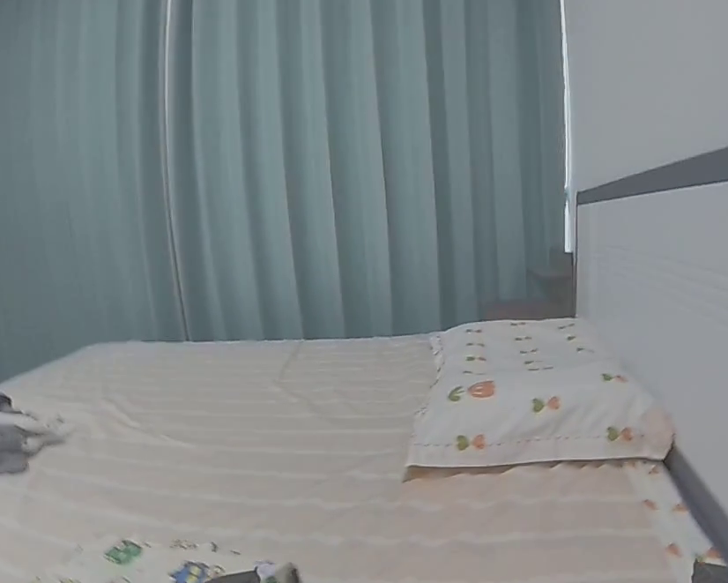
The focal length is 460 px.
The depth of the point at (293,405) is 100.2 cm.
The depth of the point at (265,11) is 180.6 cm.
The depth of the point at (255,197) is 192.9 cm.
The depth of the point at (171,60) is 191.9 cm.
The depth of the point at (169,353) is 163.7 cm.
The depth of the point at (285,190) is 189.0 cm.
